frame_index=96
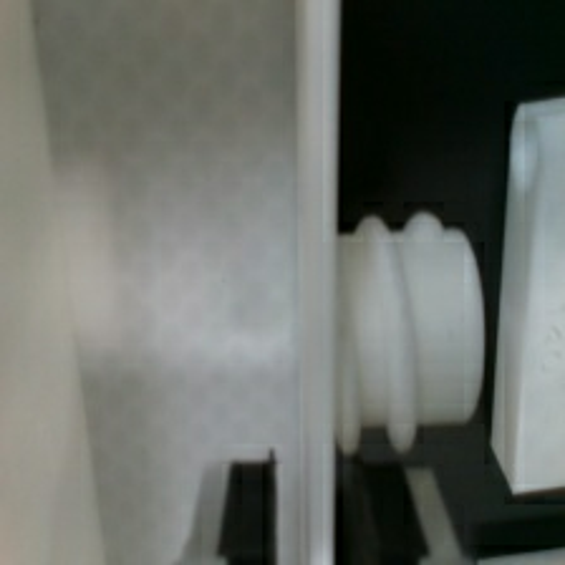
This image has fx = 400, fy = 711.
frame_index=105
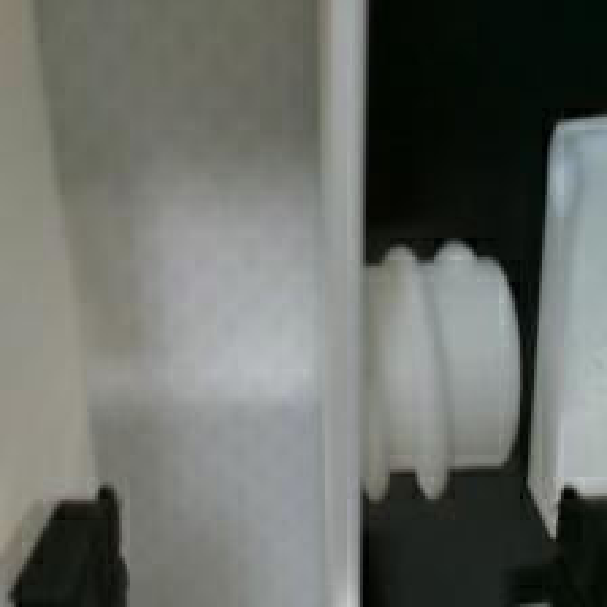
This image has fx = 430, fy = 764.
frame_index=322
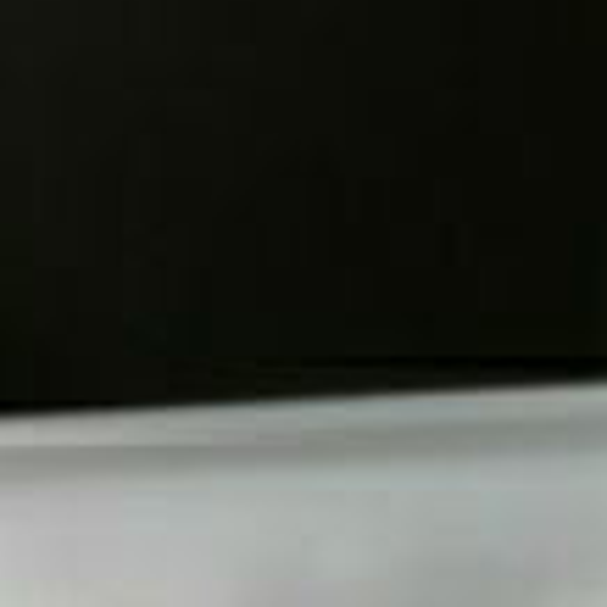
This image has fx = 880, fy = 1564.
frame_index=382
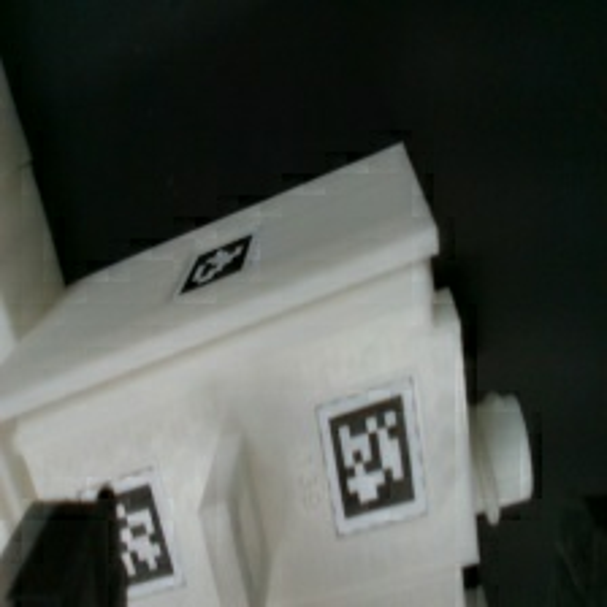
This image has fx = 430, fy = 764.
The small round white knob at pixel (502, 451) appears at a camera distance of 5.4 inches.
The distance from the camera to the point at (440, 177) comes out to 6.2 inches.
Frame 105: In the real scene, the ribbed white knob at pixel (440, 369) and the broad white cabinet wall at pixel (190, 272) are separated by 2.4 inches, point to point.
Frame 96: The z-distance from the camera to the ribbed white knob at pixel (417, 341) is 2.5 inches.
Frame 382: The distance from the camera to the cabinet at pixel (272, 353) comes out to 4.4 inches.
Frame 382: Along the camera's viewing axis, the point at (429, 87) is 5.9 inches out.
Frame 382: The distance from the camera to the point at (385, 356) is 4.3 inches.
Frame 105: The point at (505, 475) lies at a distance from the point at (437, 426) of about 2.5 inches.
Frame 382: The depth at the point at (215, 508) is 4.1 inches.
